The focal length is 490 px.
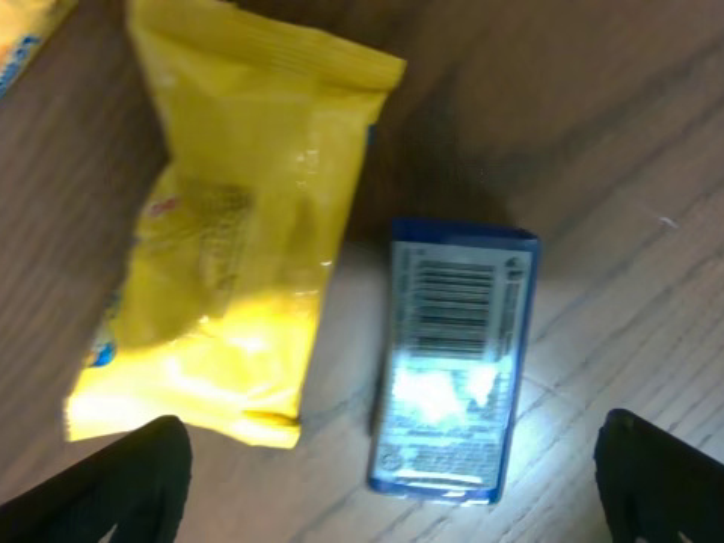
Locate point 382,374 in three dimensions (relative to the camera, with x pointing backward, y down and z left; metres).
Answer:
(-0.155, 0.033, -0.007)

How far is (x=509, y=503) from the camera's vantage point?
0.526ft

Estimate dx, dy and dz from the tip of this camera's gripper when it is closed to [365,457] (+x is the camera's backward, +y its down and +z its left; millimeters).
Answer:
(-67, 27, 3)

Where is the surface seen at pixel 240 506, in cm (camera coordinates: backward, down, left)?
(-17.1, 8.1, 4.2)

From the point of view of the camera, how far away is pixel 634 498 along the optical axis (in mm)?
78

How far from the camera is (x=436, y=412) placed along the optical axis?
5.11 inches

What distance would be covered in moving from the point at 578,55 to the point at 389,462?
0.404 feet

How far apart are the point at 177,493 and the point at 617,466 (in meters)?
0.079

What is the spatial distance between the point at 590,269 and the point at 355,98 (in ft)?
0.274

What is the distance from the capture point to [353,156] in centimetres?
12.8

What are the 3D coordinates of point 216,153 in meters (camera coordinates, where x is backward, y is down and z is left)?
(-0.125, -0.030, 0.036)

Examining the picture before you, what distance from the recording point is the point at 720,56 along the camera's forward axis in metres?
0.126

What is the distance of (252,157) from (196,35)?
0.032m

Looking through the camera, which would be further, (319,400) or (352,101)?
(319,400)

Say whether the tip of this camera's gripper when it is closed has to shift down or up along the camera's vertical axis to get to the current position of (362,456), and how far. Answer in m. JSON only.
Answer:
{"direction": "down", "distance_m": 0.027}

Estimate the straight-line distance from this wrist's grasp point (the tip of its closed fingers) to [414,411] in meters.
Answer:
0.036

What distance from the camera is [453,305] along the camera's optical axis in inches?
4.84

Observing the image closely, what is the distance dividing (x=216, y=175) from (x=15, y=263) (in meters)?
0.084

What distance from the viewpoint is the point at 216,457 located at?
0.551 ft

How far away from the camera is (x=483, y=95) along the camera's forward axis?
0.135m

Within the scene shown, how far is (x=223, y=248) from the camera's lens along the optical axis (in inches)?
4.95

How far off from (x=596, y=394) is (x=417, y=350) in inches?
2.60

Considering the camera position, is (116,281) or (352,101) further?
(116,281)

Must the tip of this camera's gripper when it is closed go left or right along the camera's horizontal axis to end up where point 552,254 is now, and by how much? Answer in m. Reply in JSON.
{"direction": "right", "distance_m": 0.052}

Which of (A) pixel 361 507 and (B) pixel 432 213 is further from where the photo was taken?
(A) pixel 361 507
